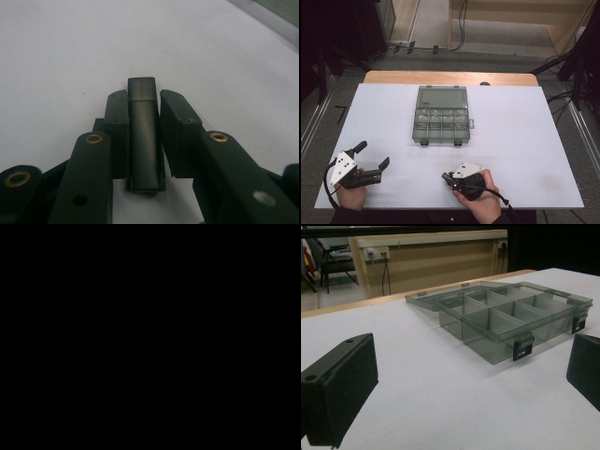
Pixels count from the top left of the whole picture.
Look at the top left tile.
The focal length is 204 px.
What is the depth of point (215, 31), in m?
0.14
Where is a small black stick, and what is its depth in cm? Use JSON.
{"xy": [144, 130], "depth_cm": 9.3}
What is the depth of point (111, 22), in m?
0.15
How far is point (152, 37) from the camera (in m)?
0.14
